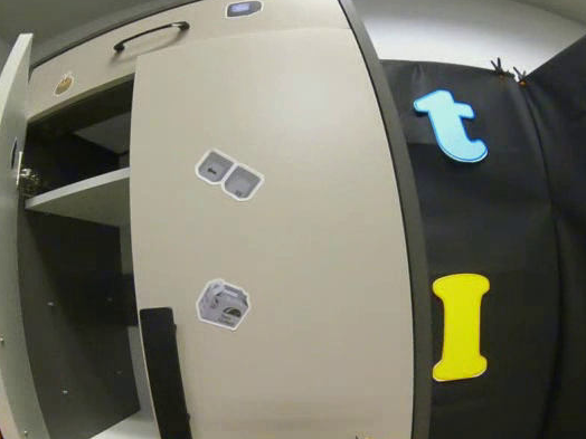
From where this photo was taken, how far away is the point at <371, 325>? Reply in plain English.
The camera sees the point at <371, 325> at a depth of 0.291 metres.
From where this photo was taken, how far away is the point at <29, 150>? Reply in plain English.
The camera sees the point at <29, 150> at a depth of 0.436 metres.
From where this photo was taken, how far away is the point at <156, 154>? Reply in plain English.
The camera sees the point at <156, 154> at a depth of 0.343 metres.
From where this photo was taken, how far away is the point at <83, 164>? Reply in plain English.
The camera sees the point at <83, 164> at a depth of 0.578 metres.
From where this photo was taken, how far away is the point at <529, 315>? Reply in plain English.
The camera sees the point at <529, 315> at a depth of 0.782 metres.
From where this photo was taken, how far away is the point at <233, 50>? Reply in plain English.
The camera sees the point at <233, 50> at a depth of 0.369 metres.
